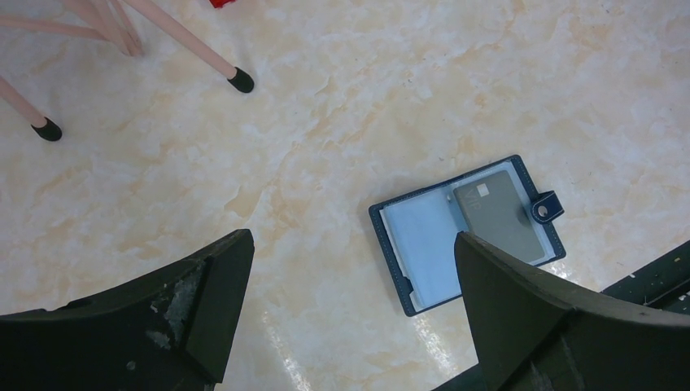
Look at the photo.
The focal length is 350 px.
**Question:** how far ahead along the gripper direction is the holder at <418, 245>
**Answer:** That'd be 3.4 inches.

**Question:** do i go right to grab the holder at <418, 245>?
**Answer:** yes

